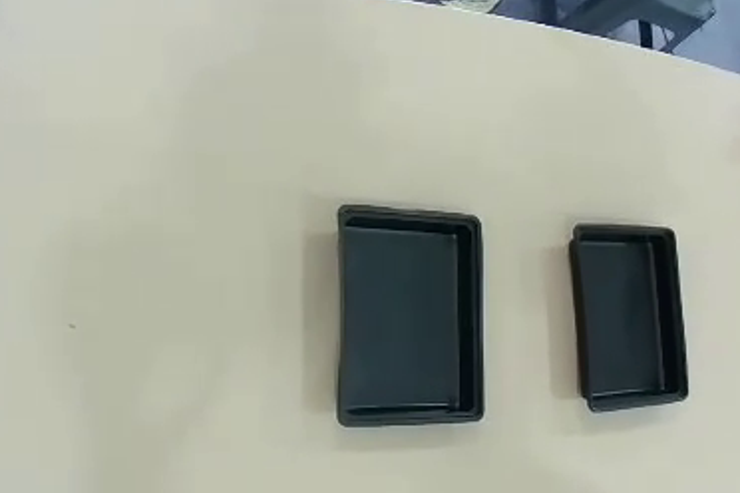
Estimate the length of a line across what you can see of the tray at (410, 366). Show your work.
Real size ≈ 12.8 cm
Edges: (343, 316), (480, 316)
Size in the image = 480 − 343 = 137 px
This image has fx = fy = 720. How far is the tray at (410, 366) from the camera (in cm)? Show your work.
Distance from the camera = focal length × real size ÷ size in the image = 720 × 12.8 ÷ 137 = 67.3 cm
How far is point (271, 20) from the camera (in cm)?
61.6
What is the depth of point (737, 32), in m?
2.065
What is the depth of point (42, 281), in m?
0.542
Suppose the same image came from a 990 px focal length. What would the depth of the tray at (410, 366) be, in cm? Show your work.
Distance from the camera = focal length × real size ÷ size in the image = 990 × 12.8 ÷ 137 = 92.5 cm
